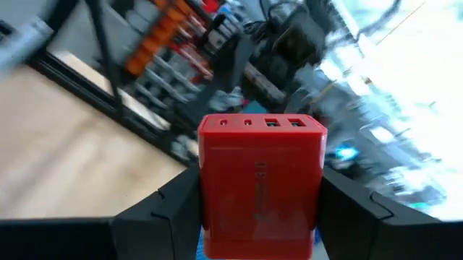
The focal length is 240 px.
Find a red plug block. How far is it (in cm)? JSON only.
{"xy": [262, 149], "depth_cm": 8.0}
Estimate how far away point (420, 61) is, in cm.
262.2
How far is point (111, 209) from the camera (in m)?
0.412
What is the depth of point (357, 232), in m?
0.067
